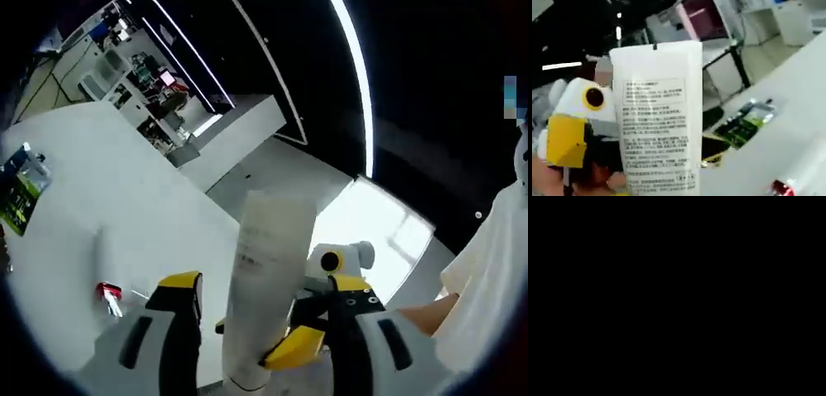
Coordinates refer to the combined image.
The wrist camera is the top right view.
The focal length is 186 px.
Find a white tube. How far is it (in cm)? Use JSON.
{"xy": [656, 157], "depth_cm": 9.9}
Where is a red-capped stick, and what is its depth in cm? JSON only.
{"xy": [799, 175], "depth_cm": 19.7}
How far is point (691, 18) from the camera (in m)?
0.739
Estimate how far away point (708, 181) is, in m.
0.339
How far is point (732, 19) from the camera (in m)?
3.411
